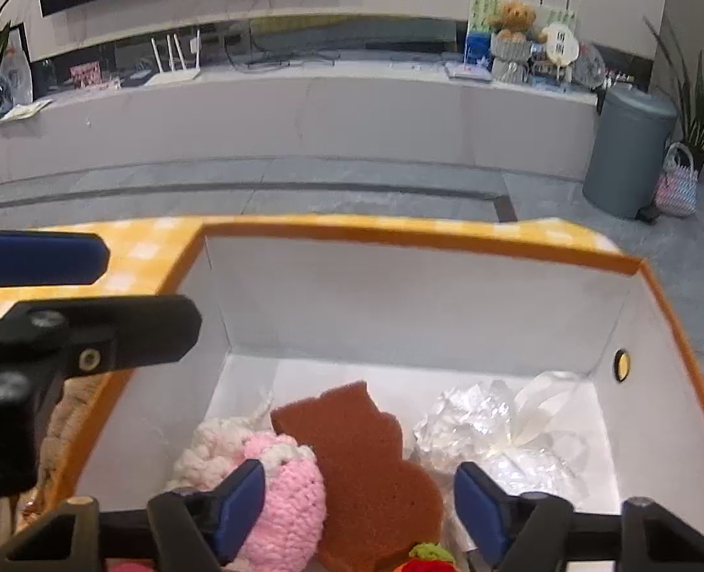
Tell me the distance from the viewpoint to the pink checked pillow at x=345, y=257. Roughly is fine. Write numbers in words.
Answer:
not found
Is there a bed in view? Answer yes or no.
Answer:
no
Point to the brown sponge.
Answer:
x=369, y=477
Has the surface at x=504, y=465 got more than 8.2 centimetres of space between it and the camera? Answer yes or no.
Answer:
yes
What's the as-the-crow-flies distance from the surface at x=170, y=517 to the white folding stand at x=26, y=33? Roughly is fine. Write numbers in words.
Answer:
no white folding stand in this image
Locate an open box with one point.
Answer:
x=421, y=302
